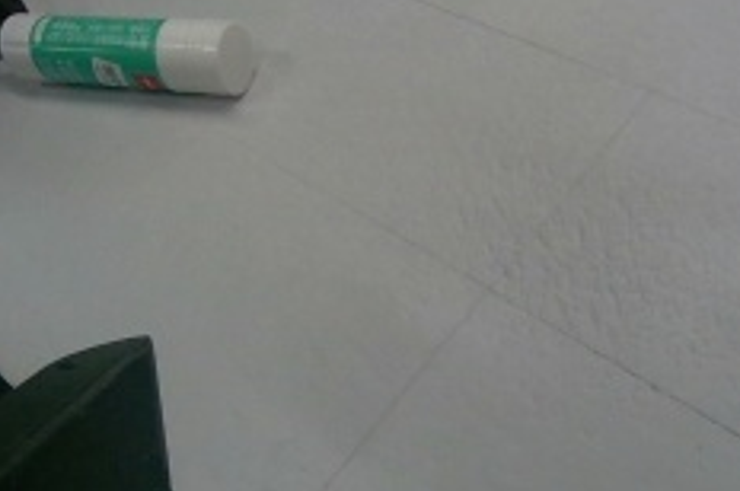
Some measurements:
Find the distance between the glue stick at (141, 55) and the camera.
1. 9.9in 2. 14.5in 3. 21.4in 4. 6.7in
1. 9.9in
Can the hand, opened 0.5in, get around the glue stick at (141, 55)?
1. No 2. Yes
1. No
